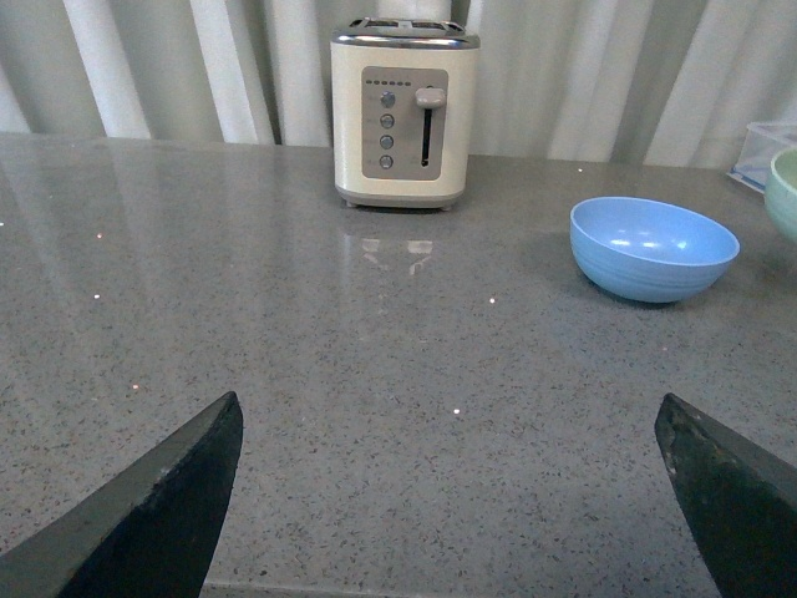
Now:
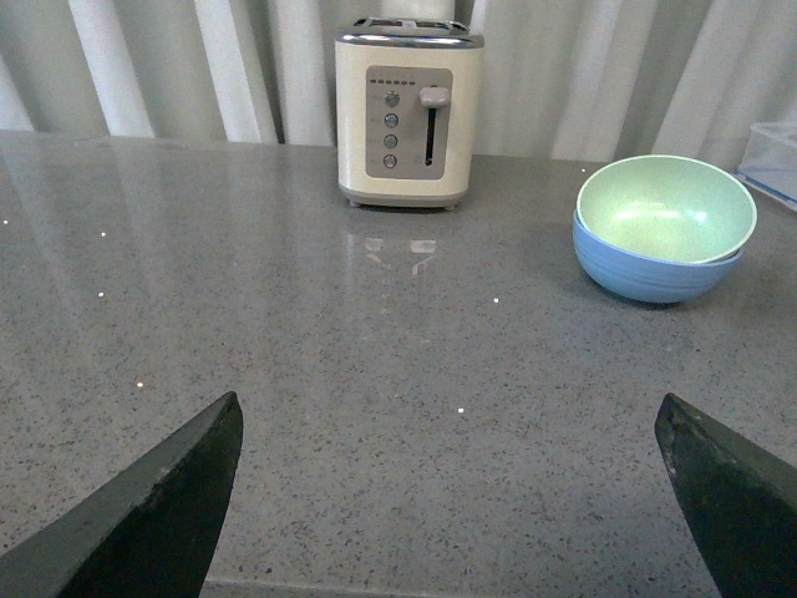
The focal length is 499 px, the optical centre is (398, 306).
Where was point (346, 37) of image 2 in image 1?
[342, 38]
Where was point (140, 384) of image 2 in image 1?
[135, 386]
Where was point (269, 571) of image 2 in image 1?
[264, 573]
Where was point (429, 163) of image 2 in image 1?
[425, 164]
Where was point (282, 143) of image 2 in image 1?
[278, 144]
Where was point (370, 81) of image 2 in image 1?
[366, 82]
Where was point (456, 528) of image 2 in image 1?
[451, 530]
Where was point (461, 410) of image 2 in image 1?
[457, 411]
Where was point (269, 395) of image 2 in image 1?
[265, 397]
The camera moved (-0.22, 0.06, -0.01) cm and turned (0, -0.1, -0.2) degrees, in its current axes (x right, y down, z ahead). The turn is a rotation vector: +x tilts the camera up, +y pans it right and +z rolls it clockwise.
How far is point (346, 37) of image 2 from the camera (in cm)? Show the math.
Match in image 1: (342, 38)
Lens distortion: small
Without the rotation = (342, 38) rotated by (0, 0.1, 0.2) degrees = (344, 38)
Shift in x = 344 - 346 = -2 px, too small to triangulate
Estimated depth ≈ 47.7 cm
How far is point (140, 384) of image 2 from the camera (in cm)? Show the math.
Match in image 1: (135, 386)
Lens distortion: small
Without the rotation = (135, 386) rotated by (0, 0.1, 0.2) degrees = (136, 385)
Shift in x = 136 - 140 = -4 px, too small to triangulate
Estimated depth ≈ 32.0 cm
